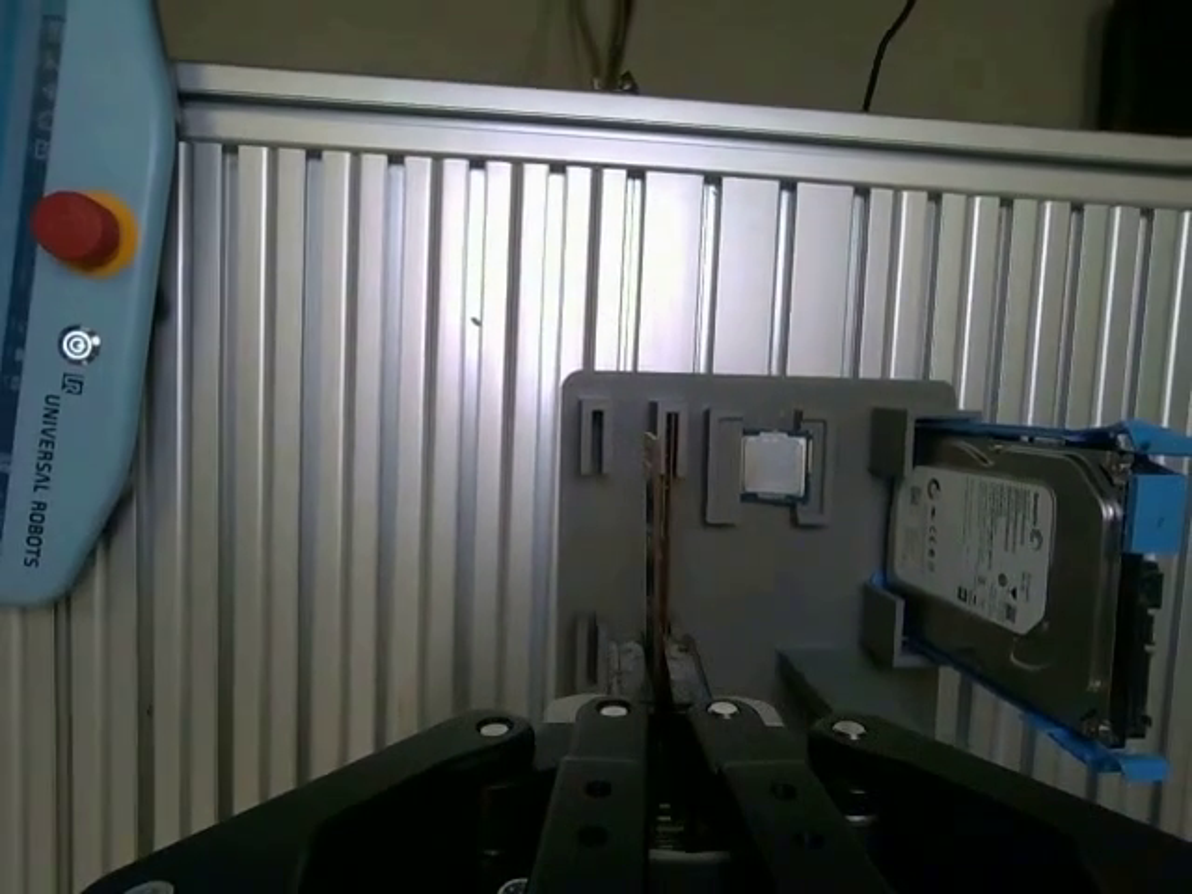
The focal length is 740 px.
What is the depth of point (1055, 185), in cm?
38.6
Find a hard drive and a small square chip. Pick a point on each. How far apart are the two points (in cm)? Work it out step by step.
Hard drive: pixel (997, 541), depth ≈ 29.3 cm
Small square chip: pixel (773, 468), depth ≈ 37.0 cm
Difference across the image ≈ 7.7 cm
Depth difference = 37.0 - 29.3 = 7.7 cm
Total distance = √(difference across the image² + depth difference²) = √(7.7² + 7.7²) = 10.9 cm
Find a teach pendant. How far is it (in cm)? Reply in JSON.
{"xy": [75, 373], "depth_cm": 32.6}
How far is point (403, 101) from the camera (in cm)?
35.5
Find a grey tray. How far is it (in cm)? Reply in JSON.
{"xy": [801, 617], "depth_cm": 38.5}
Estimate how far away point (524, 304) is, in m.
0.37
